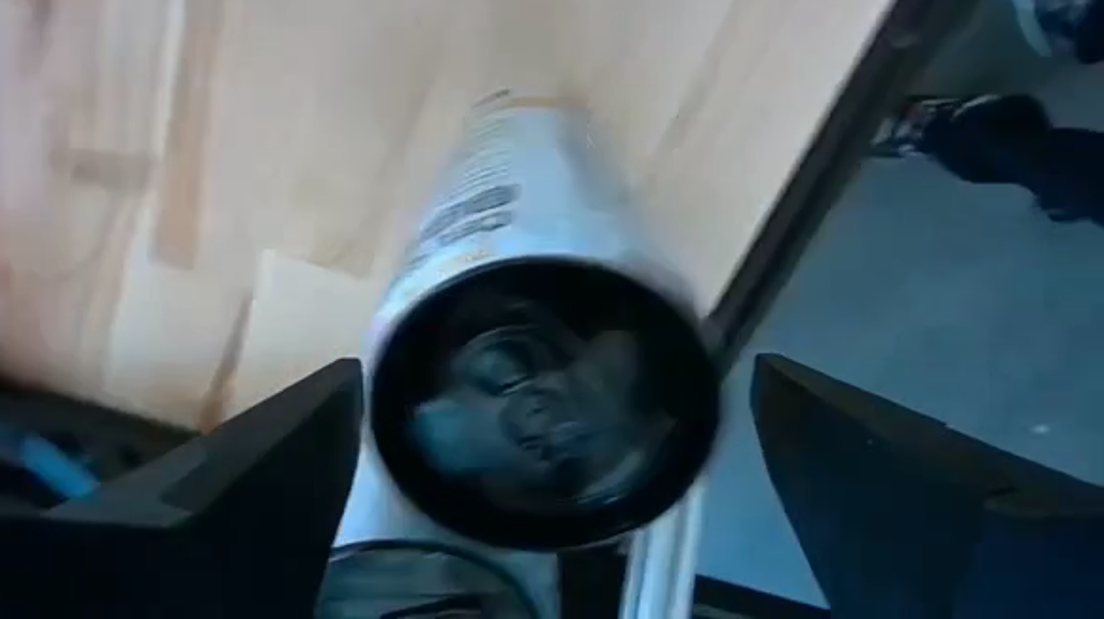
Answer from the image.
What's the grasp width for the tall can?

0.058 m.

